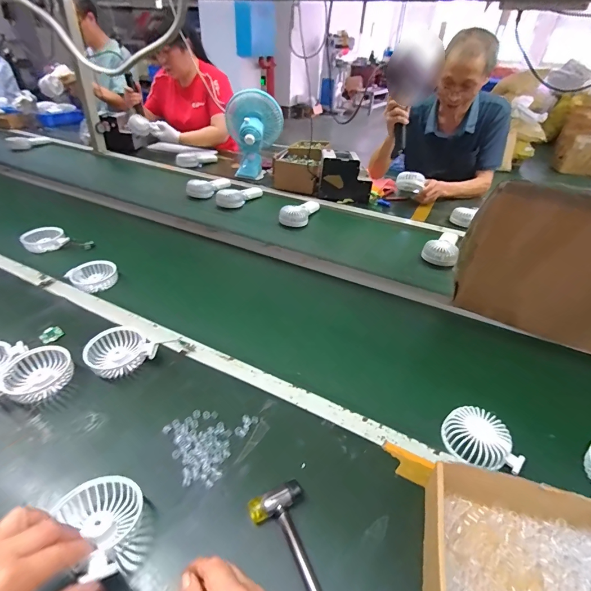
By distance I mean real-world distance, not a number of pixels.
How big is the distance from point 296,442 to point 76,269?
2.072 feet

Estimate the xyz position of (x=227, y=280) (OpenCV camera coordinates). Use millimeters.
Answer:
(-205, -47, 1050)

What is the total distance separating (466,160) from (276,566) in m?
1.426

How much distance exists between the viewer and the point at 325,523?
40.6 centimetres

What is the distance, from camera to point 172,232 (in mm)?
1111

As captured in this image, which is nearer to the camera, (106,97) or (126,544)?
(126,544)

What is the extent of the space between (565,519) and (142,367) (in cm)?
58.9

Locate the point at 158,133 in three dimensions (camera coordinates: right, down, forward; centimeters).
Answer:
(-64.0, -75.5, 162.2)

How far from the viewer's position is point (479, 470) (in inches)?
15.18

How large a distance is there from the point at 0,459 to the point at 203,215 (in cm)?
87.5

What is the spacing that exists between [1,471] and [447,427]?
0.595m

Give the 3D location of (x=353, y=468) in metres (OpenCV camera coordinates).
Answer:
(0.075, 0.224, 0.451)

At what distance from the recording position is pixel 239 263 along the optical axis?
39.92 inches

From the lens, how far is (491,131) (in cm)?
126.7

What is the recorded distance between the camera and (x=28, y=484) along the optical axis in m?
0.428

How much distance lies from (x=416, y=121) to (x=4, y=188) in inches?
61.49

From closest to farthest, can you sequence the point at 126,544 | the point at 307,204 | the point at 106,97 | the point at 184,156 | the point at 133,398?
1. the point at 126,544
2. the point at 133,398
3. the point at 307,204
4. the point at 184,156
5. the point at 106,97

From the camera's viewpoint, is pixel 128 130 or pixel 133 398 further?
pixel 128 130

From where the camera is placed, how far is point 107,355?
568 millimetres

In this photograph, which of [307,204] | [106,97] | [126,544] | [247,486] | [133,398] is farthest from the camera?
[106,97]

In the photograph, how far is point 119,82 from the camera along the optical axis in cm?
207.4

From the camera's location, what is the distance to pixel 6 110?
210.5 cm

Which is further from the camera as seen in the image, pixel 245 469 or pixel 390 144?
pixel 390 144
